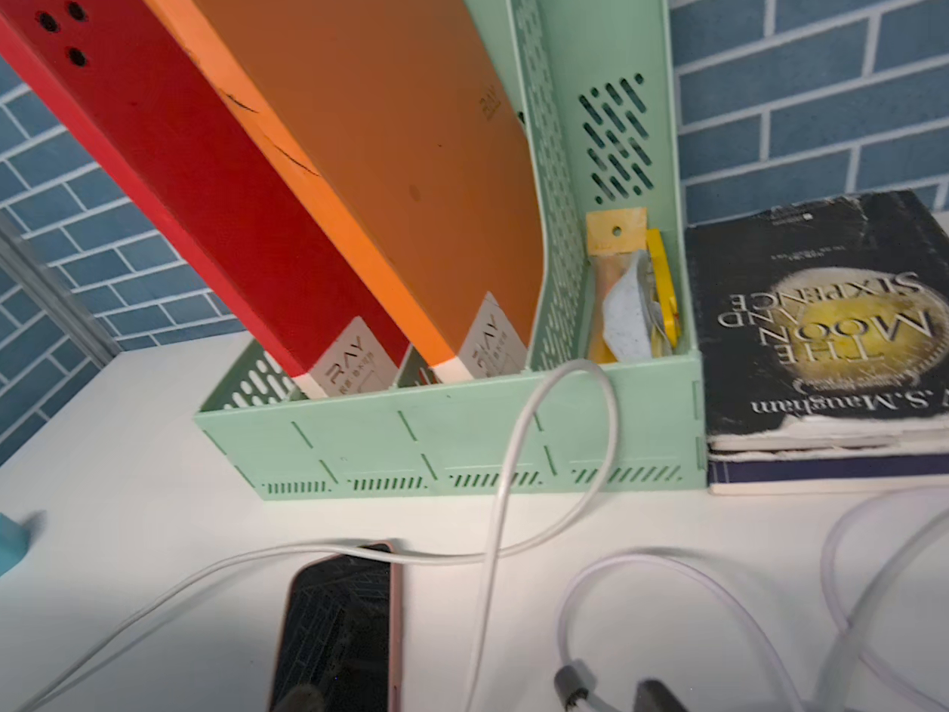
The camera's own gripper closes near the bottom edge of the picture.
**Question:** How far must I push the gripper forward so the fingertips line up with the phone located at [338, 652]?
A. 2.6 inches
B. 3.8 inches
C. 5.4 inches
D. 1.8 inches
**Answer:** C

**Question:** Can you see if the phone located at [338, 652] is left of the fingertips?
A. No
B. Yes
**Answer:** B

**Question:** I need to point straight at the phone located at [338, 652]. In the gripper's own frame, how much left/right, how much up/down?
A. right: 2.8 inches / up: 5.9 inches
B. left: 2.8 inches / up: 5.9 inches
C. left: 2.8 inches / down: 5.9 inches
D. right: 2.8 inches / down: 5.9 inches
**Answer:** C

